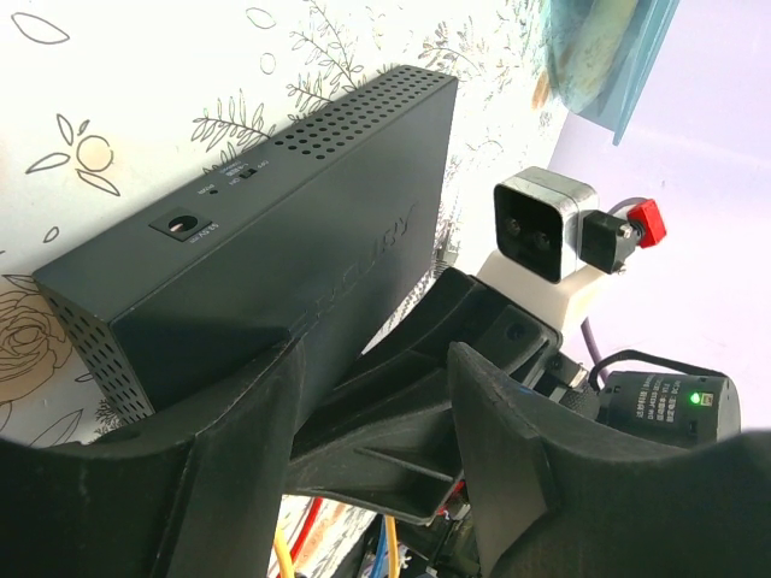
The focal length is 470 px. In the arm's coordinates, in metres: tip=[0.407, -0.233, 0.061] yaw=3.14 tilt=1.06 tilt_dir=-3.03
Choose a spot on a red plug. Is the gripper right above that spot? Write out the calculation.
Red plug: at (646, 213)
Spot straight below the gripper: (310, 322)
Offset right in the image ≈ 0.116 m
Offset up in the image ≈ 0.004 m
Image right, in the arm's axes = (cos(yaw), sin(yaw)) = (cos(3.14), sin(3.14)) = (-1.000, 0.002)
Image up, in the arm's axes = (-sin(yaw), cos(yaw)) = (-0.002, -1.000)
Move = offset right · image right + offset up · image up = 0.116 · (-1.000, 0.002) + 0.004 · (-0.002, -1.000) = (-0.116, -0.004) m
Target = tip + move = (0.407, -0.233) + (-0.116, -0.004) = (0.291, -0.237) m
Distance to move = √((-0.116)² + (-0.004)²) = 0.116 m
Lined up (within 0.02 m)? 0.116 ≥ 0.02, so no
